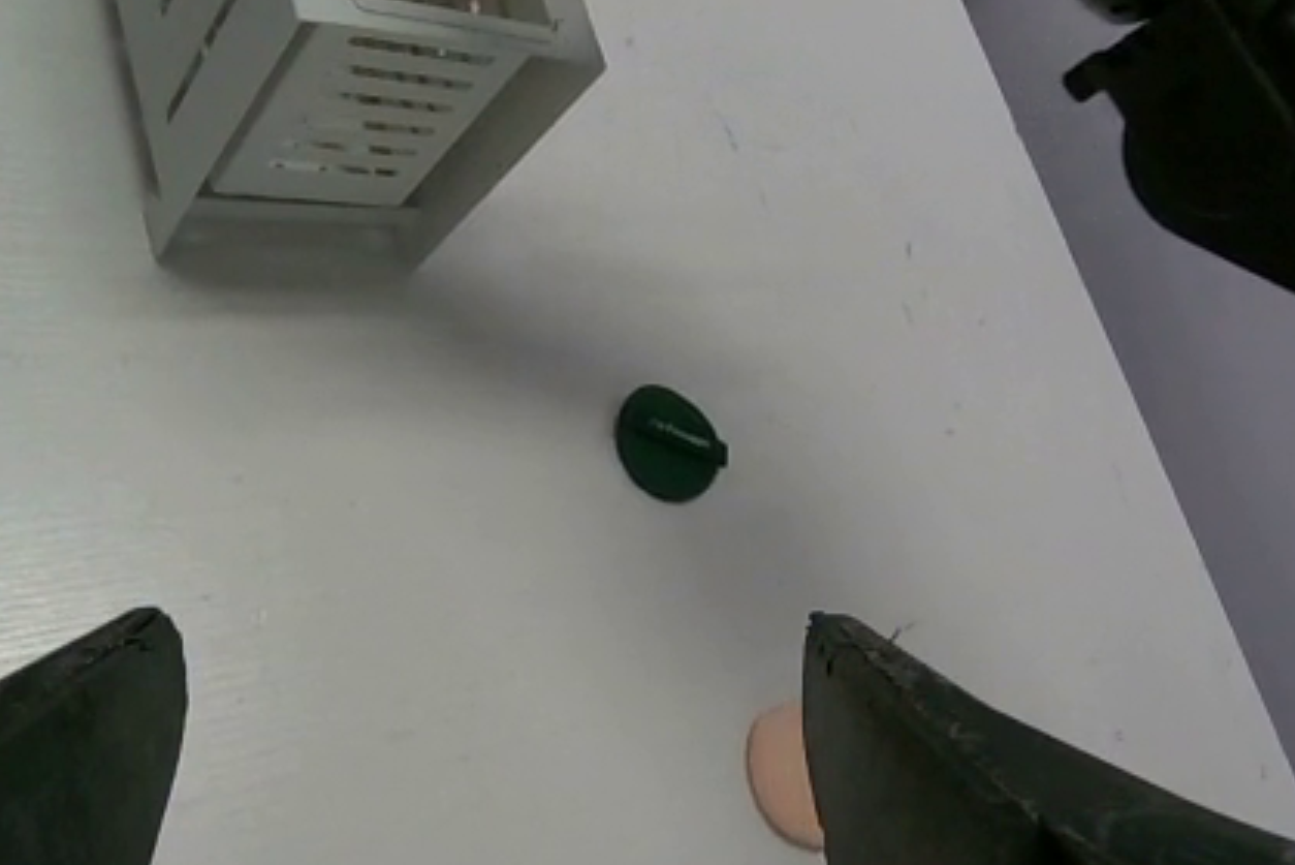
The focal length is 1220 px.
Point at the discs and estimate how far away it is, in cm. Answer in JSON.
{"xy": [670, 441], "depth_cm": 50.8}
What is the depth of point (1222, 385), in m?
0.750
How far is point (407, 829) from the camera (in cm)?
39.6
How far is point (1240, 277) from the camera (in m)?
0.739
